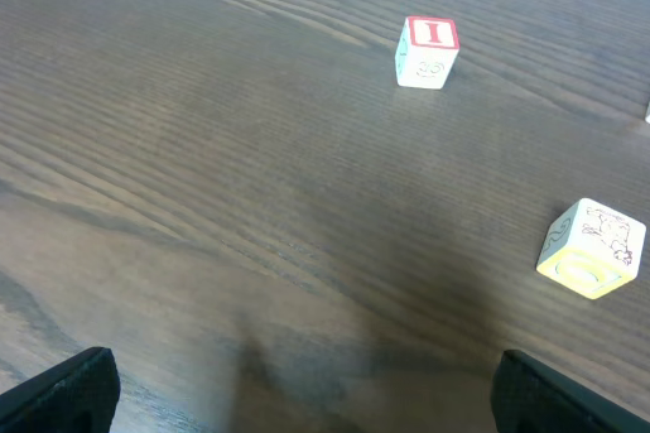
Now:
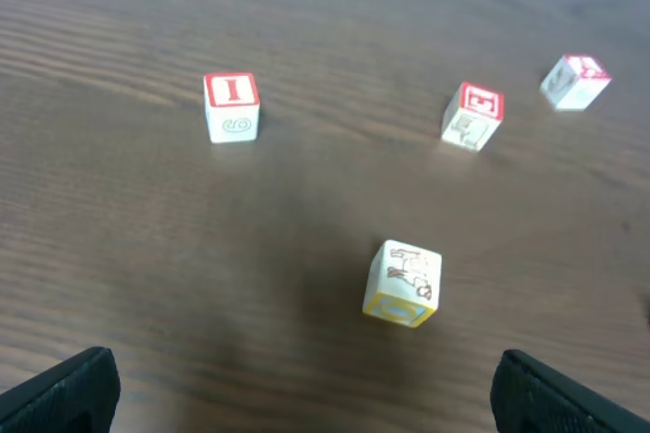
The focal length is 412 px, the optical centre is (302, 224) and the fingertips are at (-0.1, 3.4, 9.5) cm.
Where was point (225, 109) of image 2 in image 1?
[424, 49]
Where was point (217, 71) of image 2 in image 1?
[418, 15]
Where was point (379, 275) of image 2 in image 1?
[569, 231]
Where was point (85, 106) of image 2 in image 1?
[286, 36]
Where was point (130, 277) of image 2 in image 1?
[313, 186]
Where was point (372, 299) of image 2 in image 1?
[555, 255]
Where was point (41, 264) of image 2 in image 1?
[239, 159]
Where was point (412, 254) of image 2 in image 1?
[611, 217]
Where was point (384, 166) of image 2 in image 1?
[574, 136]
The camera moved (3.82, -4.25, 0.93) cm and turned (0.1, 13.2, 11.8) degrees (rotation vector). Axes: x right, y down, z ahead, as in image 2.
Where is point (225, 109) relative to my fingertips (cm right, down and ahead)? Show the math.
In image 1: (424, 49)
Lens distortion: small
Corrected for the turn = (424, 49) rotated by (-0.1, -13.2, -11.8) degrees = (290, 44)
Shift in x = 290 - 225 = 65 px
Pixels from centre = 290 - 302 = -12 px
Depth = (focal length × move right - pixels from centre × move ahead) / shift = (412 × 3.82 - (-12) × 0.93) / 65 = (1573.84 - (-11.16)) / 65 = 1585 / 65 = 24.4 cm
Right of the camera = (x - centre x) × depth / focal length = (225 - 302) × 24.4 / 412 = -4.6 cm
Down from the camera = (y - centre y) × depth / focal length = (109 - 224) × 24.4 / 412 = -6.8 cm
From the fingertips = (right, down, depth) - fingertips = (-4.6, -6.8, 24.4) - (-0.1, 3.4, 9.5) = (-4.5, -10.2, 14.9) cm
Is that point where the fingertips would close? no
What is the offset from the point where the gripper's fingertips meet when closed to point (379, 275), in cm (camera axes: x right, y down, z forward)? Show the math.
In image 1: (569, 231)
Lens distortion: small
Corrected for the turn = (569, 231) rotated by (-0.1, -13.2, -11.8) degrees = (447, 191)
Shift in y = 191 - 275 = -84 px
Pixels from centre = 191 - 224 = -33 px
Depth = (focal length × move down - pixels from centre × move ahead) / shift = (412 × (-4.25) - (-33) × 0.93) / (-84) = (-1751 - (-30.69)) / (-84) = -1720.31 / (-84) = 20.5 cm
Right of the camera = (x - centre x) × depth / focal length = (379 - 302) × 20.5 / 412 = 3.8 cm
Down from the camera = (y - centre y) × depth / focal length = (275 - 224) × 20.5 / 412 = 2.5 cm
From the fingertips = (right, down, depth) - fingertips = (3.8, 2.5, 20.5) - (-0.1, 3.4, 9.5) = (3.9, -0.9, 11.0) cm
Is that point where the fingertips would close? no
